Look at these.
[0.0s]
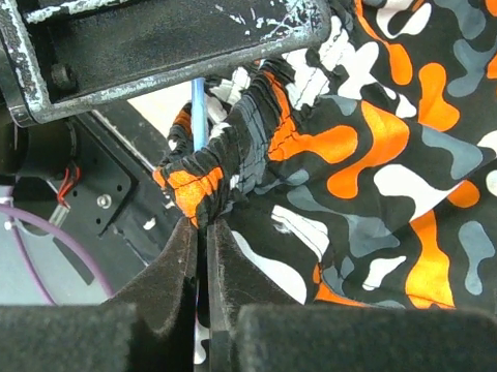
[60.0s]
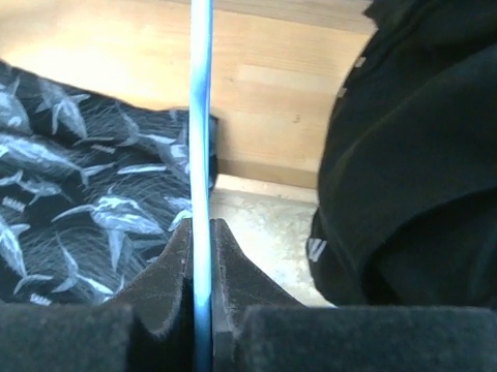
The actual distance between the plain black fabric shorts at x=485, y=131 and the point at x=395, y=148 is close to 5.6 cm.
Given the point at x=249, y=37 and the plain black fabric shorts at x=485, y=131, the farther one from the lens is the point at x=249, y=37.
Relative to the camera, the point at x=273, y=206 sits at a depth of 52.6 cm.
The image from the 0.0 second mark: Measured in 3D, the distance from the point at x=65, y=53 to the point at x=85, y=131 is 33.0 cm.
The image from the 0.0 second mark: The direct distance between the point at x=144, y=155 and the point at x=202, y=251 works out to 31.4 cm.
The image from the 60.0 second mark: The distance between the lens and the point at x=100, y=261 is 48.9 cm.
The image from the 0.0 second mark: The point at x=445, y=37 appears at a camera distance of 25.8 cm.
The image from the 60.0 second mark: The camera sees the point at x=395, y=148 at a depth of 20.4 cm.
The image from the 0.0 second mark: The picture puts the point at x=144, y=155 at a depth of 41.2 cm.
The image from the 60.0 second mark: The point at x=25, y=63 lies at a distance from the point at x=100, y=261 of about 24.9 cm.
